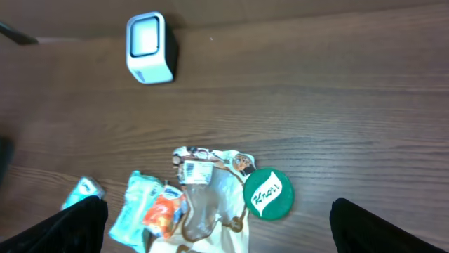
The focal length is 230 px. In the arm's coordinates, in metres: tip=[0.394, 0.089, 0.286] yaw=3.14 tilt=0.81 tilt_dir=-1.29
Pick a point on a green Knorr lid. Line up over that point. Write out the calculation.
Green Knorr lid: pixel (267, 193)
Where the gripper would land: (269, 207)
Gap right in the picture ≈ -0.001 m
Gap up in the picture ≈ 0.017 m
Picture right, in the arm's axes = (cos(yaw), sin(yaw)) = (cos(3.14), sin(3.14)) = (-1.000, 0.002)
Picture up, in the arm's axes = (-sin(yaw), cos(yaw)) = (-0.002, -1.000)
Move = gap right · picture right + gap up · picture up = -0.001 · (-1.000, 0.002) + 0.017 · (-0.002, -1.000) = (0.001, -0.017) m
Target = tip + move = (0.394, 0.089) + (0.001, -0.017) = (0.395, 0.072) m
Length of the move = √(0.001² + (-0.017)²) = 0.017 m
Lined up already (within 0.02 m)? 0.017 < 0.02, so yes
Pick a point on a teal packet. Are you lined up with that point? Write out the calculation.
Teal packet: pixel (139, 204)
Where the gripper would land: (269, 207)
Gap right in the picture ≈ -0.232 m
Gap up in the picture ≈ 0.002 m
Picture right, in the arm's axes = (cos(yaw), sin(yaw)) = (cos(3.14), sin(3.14)) = (-1.000, 0.002)
Picture up, in the arm's axes = (-sin(yaw), cos(yaw)) = (-0.002, -1.000)
Move = gap right · picture right + gap up · picture up = -0.232 · (-1.000, 0.002) + 0.002 · (-0.002, -1.000) = (0.232, -0.002) m
Target = tip + move = (0.394, 0.089) + (0.232, -0.002) = (0.626, 0.087) m
Length of the move = √(0.232² + (-0.002)²) = 0.232 m
Lined up (within 0.02 m)? 0.232 ≥ 0.02, so no
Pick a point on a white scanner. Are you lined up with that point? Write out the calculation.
White scanner: pixel (149, 47)
Where the gripper would land: (269, 207)
Gap right in the picture ≈ -0.221 m
Gap up in the picture ≈ 0.303 m
Picture right, in the arm's axes = (cos(yaw), sin(yaw)) = (cos(3.14), sin(3.14)) = (-1.000, 0.002)
Picture up, in the arm's axes = (-sin(yaw), cos(yaw)) = (-0.002, -1.000)
Move = gap right · picture right + gap up · picture up = -0.221 · (-1.000, 0.002) + 0.303 · (-0.002, -1.000) = (0.220, -0.303) m
Target = tip + move = (0.394, 0.089) + (0.220, -0.303) = (0.614, -0.214) m
Length of the move = √(0.220² + (-0.303)²) = 0.374 m
Lined up (within 0.02 m)? 0.374 ≥ 0.02, so no
